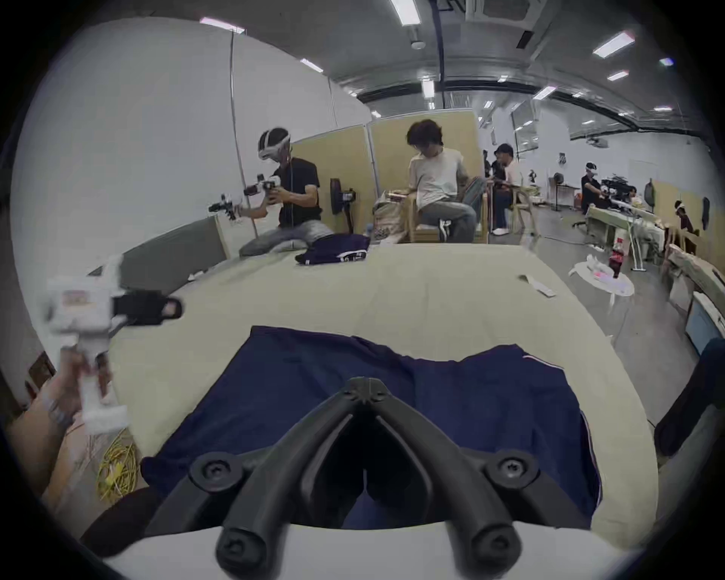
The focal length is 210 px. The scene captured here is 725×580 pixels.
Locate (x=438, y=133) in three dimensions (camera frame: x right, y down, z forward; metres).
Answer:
(0.549, -1.133, 1.218)

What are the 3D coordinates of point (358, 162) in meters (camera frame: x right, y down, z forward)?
(-0.041, -1.212, 1.812)

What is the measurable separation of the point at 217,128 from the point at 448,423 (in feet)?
7.568

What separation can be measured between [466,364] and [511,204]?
308.8 cm

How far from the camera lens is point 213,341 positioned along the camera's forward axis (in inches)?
19.82

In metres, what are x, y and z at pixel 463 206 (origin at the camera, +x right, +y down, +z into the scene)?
(0.623, -0.518, 1.170)

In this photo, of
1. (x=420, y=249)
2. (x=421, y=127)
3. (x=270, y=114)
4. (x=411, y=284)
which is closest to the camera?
(x=411, y=284)

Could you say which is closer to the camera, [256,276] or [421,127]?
[256,276]

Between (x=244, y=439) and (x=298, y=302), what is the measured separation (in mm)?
441

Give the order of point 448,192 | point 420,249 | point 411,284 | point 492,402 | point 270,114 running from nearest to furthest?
point 492,402 < point 411,284 < point 420,249 < point 448,192 < point 270,114

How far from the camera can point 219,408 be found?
298 mm

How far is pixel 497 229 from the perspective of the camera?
8.491ft

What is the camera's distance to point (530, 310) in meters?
0.420

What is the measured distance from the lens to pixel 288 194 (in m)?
1.102

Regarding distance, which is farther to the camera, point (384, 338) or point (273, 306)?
point (273, 306)

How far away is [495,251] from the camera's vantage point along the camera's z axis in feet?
2.640

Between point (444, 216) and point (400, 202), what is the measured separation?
24.02 inches

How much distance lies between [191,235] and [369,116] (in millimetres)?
5874

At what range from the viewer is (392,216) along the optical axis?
1.797 meters

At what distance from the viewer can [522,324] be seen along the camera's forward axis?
38.4cm

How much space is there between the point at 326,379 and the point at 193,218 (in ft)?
5.420

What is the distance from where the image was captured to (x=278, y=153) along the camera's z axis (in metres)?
1.166

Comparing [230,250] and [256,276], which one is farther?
[230,250]
